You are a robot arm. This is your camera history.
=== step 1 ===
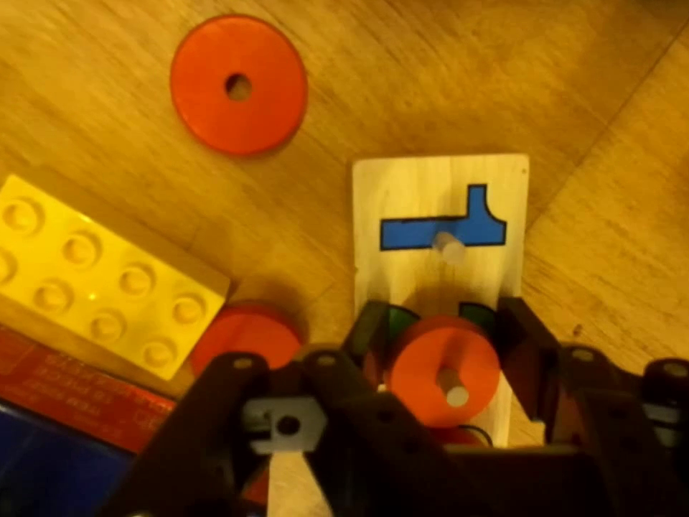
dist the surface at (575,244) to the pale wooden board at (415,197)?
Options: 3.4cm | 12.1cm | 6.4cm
6.4cm
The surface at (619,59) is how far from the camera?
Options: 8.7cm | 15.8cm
15.8cm
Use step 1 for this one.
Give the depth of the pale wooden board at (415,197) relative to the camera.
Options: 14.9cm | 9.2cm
14.9cm
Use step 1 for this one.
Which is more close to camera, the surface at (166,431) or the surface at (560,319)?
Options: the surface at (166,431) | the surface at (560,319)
the surface at (166,431)
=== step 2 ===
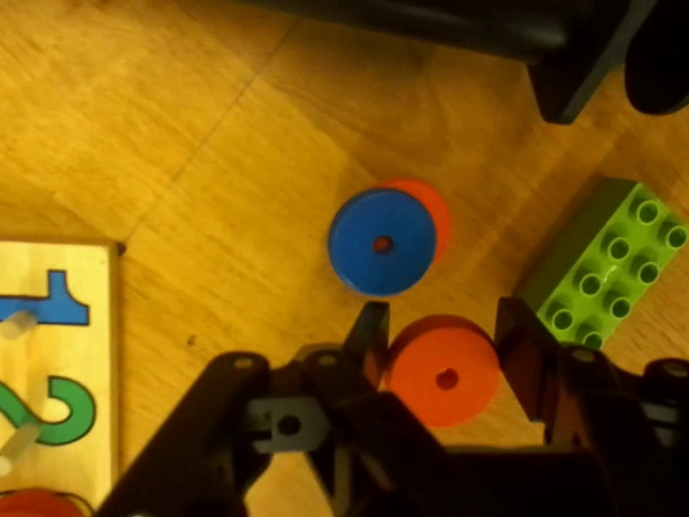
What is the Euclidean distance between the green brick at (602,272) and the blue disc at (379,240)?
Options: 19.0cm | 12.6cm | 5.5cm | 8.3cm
8.3cm
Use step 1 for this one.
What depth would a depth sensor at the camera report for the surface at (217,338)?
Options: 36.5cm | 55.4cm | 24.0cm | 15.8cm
15.8cm
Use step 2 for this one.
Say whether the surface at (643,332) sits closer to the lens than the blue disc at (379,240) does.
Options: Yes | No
No
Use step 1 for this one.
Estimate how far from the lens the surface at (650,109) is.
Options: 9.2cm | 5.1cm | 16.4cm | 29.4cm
16.4cm
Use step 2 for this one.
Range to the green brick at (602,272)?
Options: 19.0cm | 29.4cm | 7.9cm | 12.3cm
19.0cm
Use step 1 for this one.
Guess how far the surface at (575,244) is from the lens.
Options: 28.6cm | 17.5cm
17.5cm
